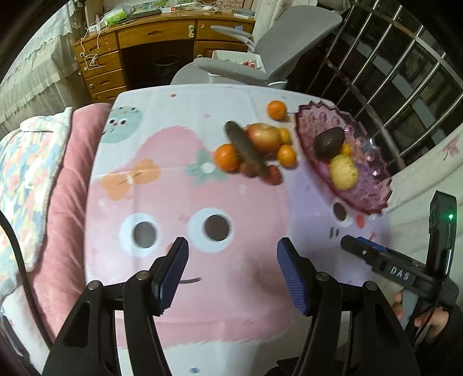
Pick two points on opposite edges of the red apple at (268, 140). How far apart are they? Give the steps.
Physical size ≈ 6.0 cm
Edge pixels: (255, 123), (276, 151)
Apparent size = sqrt((276 - 255)^2 + (151 - 123)^2) = 35 px
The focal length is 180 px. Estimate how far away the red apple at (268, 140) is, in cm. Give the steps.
Distance = focal length * physical size / apparent size = 180 * 6.0 / 35 = 30.9 cm
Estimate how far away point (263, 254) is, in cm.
26.1
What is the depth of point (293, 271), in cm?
8.3
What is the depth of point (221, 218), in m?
0.273
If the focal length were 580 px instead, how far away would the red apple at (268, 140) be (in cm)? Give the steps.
Distance = focal length * physical size / apparent size = 580 * 6.0 / 35 = 99.4 cm
